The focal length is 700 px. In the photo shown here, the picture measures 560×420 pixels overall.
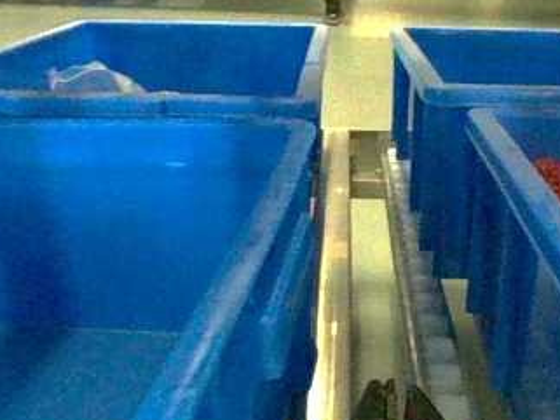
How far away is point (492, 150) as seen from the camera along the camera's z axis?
0.43 meters

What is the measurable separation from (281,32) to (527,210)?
69.0 cm

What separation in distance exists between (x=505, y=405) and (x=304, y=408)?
0.13 meters

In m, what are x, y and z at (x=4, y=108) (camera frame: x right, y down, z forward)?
(-0.215, -0.079, 0.563)

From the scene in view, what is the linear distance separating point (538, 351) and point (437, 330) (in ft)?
0.58

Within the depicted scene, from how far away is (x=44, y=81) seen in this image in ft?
2.72

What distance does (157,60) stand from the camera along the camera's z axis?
3.280 feet

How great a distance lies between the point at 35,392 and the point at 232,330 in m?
0.30

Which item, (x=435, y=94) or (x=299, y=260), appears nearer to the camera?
(x=299, y=260)

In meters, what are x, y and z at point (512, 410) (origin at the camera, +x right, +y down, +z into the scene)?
(0.151, 0.131, 0.444)

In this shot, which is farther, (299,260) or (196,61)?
(196,61)

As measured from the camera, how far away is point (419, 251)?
2.235ft

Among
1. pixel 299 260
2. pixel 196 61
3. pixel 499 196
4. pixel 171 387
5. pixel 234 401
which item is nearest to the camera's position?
pixel 171 387

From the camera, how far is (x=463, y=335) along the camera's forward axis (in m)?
0.56

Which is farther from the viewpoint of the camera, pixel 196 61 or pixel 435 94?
pixel 196 61

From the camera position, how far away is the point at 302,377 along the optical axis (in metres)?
0.45

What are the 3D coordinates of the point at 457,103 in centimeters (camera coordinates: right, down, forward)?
(14.1, -8.4, 55.2)

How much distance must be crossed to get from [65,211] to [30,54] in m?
0.40

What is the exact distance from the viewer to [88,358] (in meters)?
0.50

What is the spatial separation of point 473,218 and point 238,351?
1.086ft

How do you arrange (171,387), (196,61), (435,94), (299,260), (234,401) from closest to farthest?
(171,387) < (234,401) < (299,260) < (435,94) < (196,61)

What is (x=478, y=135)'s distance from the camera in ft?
1.57

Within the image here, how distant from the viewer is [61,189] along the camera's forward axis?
492mm
